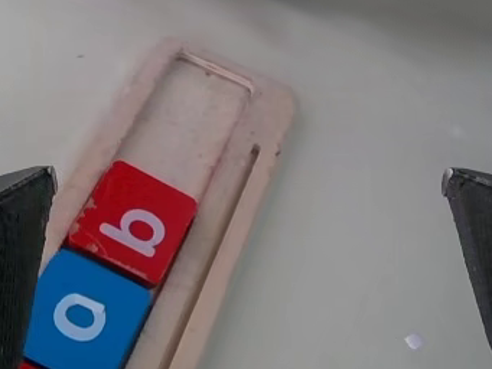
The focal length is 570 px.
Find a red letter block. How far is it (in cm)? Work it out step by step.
Pixel: (133, 222)
Edges: (89, 200), (179, 245)
Apparent size = √((179 - 89)² + (245 - 200)²) = 101 px
Real size ≈ 3.1 cm
Distance from the camera = focal length · real size / apparent size = 570 · 3.1 / 101 = 17.5 cm
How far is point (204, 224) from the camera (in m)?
0.184
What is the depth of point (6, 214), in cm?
8.0
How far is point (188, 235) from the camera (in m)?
0.181
